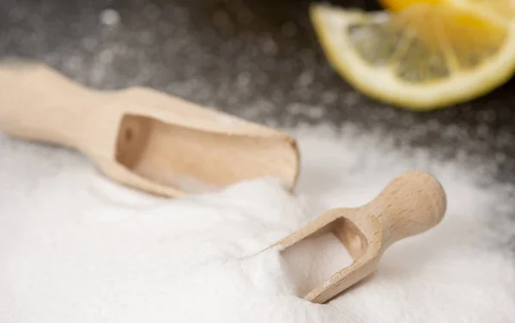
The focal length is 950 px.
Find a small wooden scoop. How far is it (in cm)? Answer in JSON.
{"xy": [375, 228], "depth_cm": 26.4}
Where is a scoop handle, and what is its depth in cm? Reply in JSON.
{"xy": [408, 205], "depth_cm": 27.2}
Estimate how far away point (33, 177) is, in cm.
31.4
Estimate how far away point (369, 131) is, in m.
0.348
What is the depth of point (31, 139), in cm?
32.7
